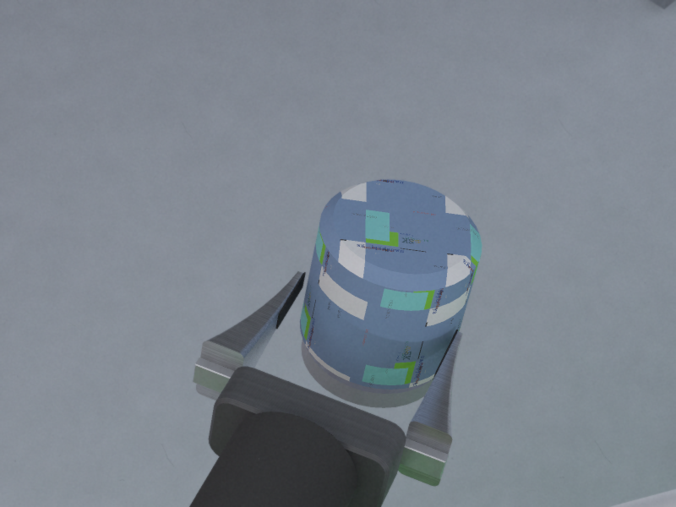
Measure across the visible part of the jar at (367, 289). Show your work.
Actual size ~ 8.2 cm
Opposite edges: (309, 277), (464, 309)
Apparent size = sqrt((464 - 309)**2 + (309 - 277)**2) = 158 px
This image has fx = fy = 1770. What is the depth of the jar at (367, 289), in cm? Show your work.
Distance from the camera = focal length * actual size / apparent size = 1770 * 8.2 / 158 = 91.9 cm
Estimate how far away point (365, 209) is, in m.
0.906
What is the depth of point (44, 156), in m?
2.337
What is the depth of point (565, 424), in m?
2.082
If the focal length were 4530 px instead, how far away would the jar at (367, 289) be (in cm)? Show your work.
Distance from the camera = focal length * actual size / apparent size = 4530 * 8.2 / 158 = 235.1 cm
